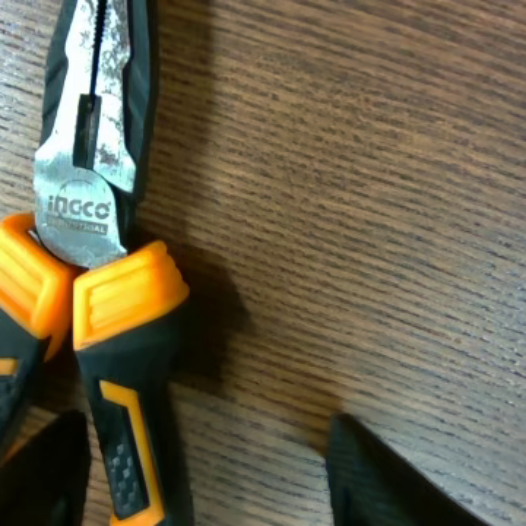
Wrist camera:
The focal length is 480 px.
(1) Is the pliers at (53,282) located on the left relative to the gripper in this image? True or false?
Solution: True.
